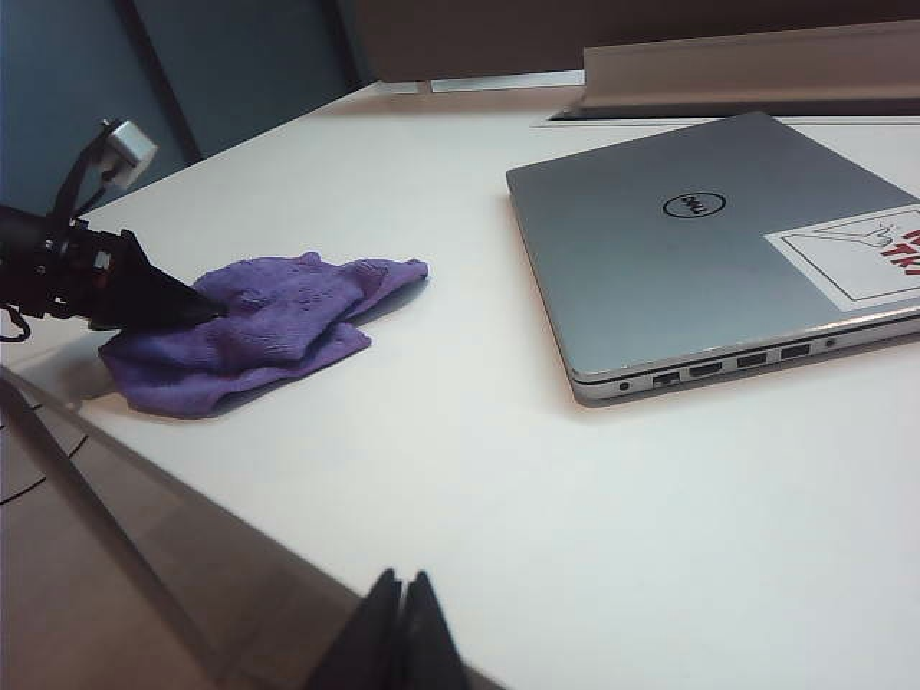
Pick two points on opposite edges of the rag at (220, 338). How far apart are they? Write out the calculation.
Actual size: about 21.4 cm
Edge pixels: (115, 382), (414, 258)
Size in pixels = sqrt((414 - 115)^2 + (382 - 258)^2) = 324 px
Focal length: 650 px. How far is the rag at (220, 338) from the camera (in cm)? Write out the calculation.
Depth = focal length * actual size / size in pixels = 650 * 21.4 / 324 = 42.9 cm
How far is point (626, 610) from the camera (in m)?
0.235
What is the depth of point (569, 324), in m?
0.360
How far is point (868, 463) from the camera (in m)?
0.264
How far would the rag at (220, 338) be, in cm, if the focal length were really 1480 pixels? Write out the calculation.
Depth = focal length * actual size / size in pixels = 1480 * 21.4 / 324 = 97.8 cm
